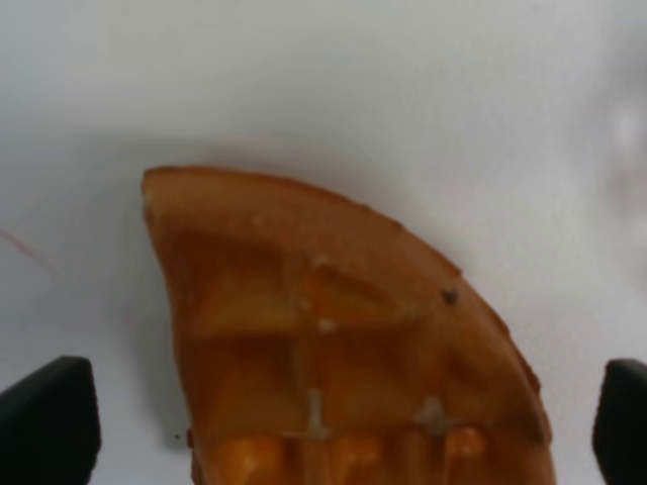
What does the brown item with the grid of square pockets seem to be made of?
Baked batter or dough
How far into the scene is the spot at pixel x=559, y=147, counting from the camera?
13.1 cm
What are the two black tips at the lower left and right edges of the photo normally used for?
Gripping and picking up objects
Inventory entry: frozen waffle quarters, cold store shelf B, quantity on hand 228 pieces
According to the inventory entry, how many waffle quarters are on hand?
There are 228 pieces on hand.
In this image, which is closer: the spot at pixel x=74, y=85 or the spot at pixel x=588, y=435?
the spot at pixel x=74, y=85
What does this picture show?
A close-up of a golden-brown, wedge-shaped piece of waffle on a pale surface, with two dark gripper tips at the lower corners.
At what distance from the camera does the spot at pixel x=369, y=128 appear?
12.8 cm
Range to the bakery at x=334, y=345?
11.2 cm
